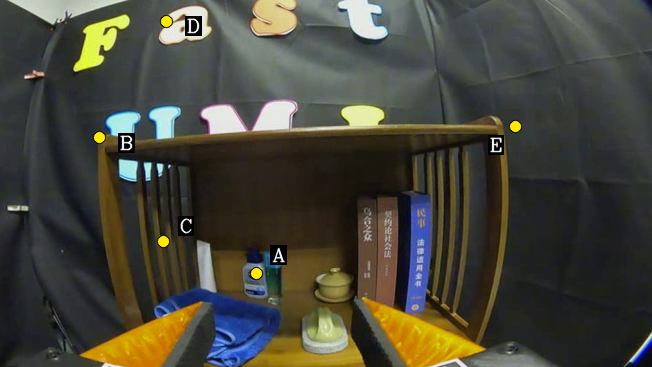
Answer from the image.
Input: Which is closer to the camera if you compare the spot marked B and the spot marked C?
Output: The spot marked C
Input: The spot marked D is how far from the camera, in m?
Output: Approx. 0.984 m
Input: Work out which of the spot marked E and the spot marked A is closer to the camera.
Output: The spot marked A
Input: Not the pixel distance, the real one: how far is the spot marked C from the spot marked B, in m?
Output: Approx. 0.813 m
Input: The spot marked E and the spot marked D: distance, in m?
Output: Approx. 1.477 m
